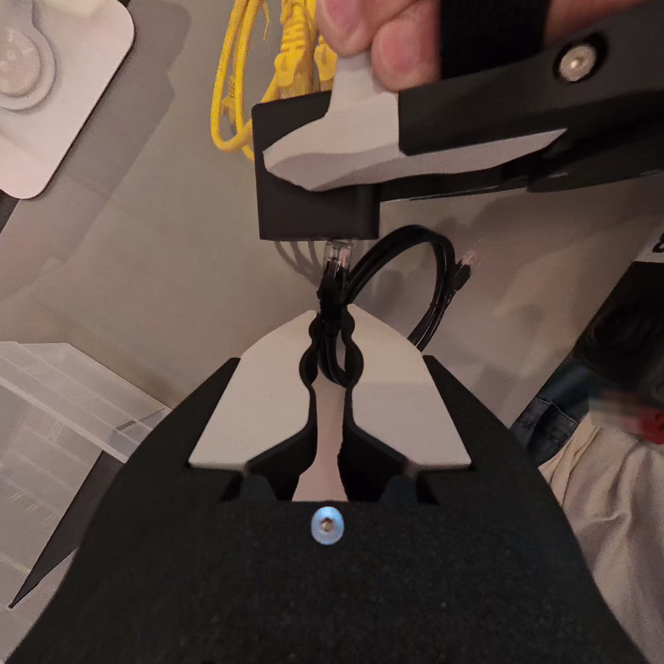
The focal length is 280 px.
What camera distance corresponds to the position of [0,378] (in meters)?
0.21

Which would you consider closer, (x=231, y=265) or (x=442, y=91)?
(x=442, y=91)

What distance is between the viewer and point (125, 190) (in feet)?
0.97

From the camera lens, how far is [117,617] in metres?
0.04

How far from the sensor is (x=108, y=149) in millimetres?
294

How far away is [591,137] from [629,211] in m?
0.32

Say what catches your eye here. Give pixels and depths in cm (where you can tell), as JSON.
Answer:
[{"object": "bundled black ethernet cord", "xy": [445, 274]}, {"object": "black switch", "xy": [316, 201], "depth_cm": 11.1}]

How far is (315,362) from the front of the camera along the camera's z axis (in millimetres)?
107

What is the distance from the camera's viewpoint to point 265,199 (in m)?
0.12

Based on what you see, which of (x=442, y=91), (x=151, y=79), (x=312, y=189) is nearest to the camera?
(x=442, y=91)

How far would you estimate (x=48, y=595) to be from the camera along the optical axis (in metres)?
0.28

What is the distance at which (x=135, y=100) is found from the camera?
11.40 inches

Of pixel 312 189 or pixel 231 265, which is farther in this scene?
pixel 231 265

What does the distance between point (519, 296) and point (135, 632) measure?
0.34 metres

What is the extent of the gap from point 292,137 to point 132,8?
376mm

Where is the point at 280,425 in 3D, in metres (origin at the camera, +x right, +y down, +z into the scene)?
(-0.013, 0.024, 0.071)

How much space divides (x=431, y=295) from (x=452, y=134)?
0.24 meters

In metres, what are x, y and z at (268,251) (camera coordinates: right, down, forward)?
(-0.068, -0.085, 0.297)
